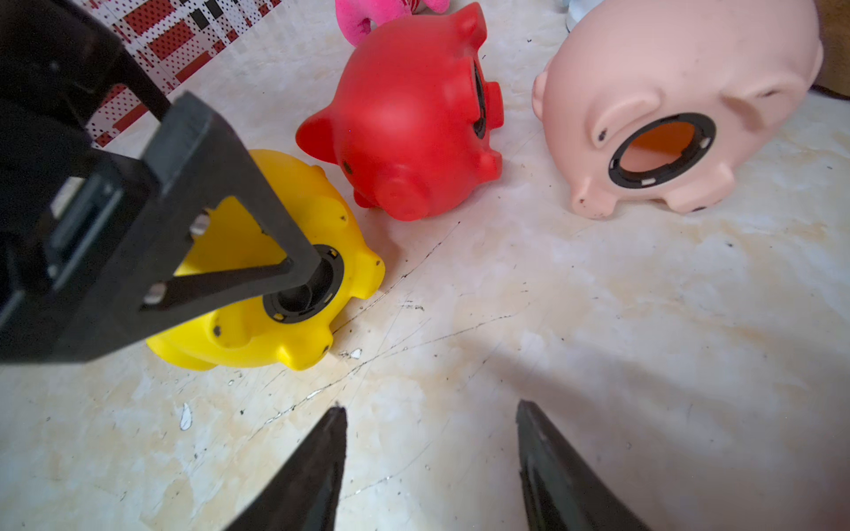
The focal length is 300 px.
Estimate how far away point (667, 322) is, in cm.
16.1
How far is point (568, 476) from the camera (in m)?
0.068
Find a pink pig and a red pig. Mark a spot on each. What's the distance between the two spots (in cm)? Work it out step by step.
Pink pig: at (695, 72), depth: about 12.5 cm
Red pig: at (411, 115), depth: about 15.3 cm
Offset in the image plane: about 12.1 cm
Depth offset = 15.3 - 12.5 = 2.8 cm
Total distance = sqrt(offset in the image plane^2 + depth offset^2) = sqrt(12.1^2 + 2.8^2) = 12.4 cm
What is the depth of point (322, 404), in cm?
17.8
